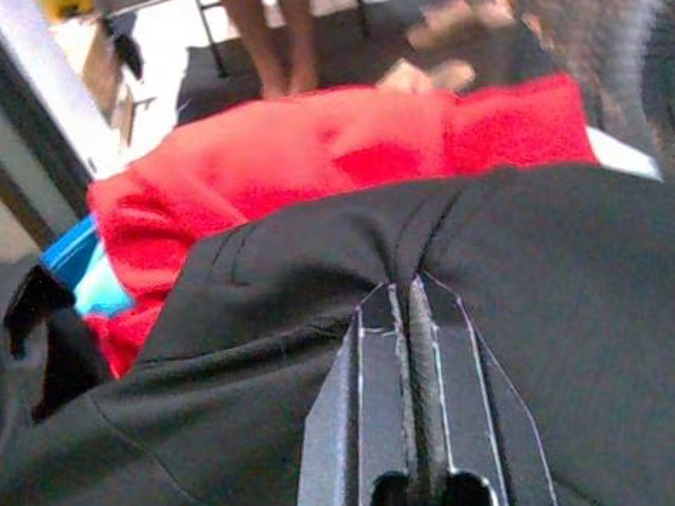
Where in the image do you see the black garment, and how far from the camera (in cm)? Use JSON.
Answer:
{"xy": [612, 352], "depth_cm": 9.8}

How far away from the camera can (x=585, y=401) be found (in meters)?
0.093

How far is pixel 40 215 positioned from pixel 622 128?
3.078ft

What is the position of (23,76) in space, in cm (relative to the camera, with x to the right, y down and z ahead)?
(-53.0, -29.8, 95.7)

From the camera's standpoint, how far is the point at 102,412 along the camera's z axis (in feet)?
0.399

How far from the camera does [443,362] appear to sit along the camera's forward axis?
0.080m

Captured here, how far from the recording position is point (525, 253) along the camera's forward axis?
0.371 ft

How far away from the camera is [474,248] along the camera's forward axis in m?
0.114

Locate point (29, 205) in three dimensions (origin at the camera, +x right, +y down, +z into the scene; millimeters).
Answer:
(-516, -79, 962)

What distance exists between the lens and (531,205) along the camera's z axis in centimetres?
12.2

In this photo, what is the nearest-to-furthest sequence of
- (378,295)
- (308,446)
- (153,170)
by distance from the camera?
(308,446) < (378,295) < (153,170)

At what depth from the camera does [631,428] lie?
0.295 feet

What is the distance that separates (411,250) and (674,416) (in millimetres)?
50

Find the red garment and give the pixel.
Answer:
(341, 153)

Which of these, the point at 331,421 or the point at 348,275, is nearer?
the point at 331,421

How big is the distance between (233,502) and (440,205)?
2.78 inches

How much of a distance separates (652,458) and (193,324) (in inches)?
3.55

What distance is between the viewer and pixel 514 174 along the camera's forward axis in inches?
5.12

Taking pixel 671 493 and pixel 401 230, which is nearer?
pixel 671 493
